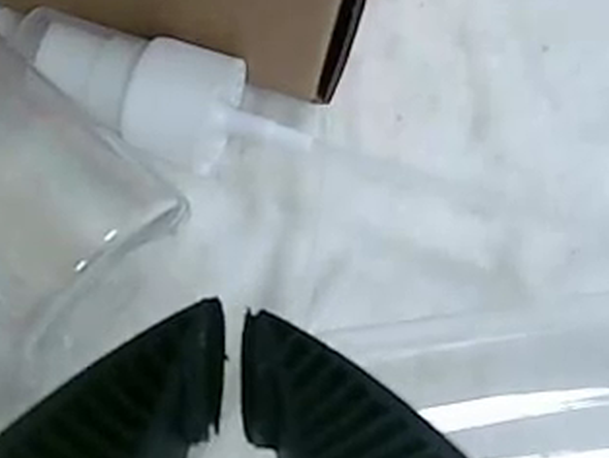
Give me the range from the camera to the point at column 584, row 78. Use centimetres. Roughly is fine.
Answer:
~21 cm
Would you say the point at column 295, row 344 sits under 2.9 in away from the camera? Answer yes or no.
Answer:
No
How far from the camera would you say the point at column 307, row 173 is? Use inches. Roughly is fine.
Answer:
~8 in
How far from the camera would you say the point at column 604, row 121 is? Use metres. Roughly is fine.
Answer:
~0.21 m
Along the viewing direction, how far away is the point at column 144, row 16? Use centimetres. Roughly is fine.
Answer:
~18 cm
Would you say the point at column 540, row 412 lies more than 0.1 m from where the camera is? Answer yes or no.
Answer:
Yes
